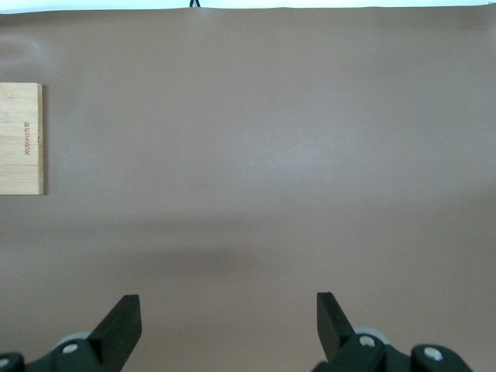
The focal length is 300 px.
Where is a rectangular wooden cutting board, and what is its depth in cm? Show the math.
Position in the image: (21, 98)
Opposite edges: (21, 83), (21, 194)
Span in pixels = 194 − 83 = 111 px
Real span ≈ 23.4 cm
Depth = focal length × real span ÷ span in pixels = 300 × 23.4 ÷ 111 = 63.2 cm
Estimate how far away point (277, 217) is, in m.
0.645
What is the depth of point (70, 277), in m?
0.654
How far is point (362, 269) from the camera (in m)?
0.646
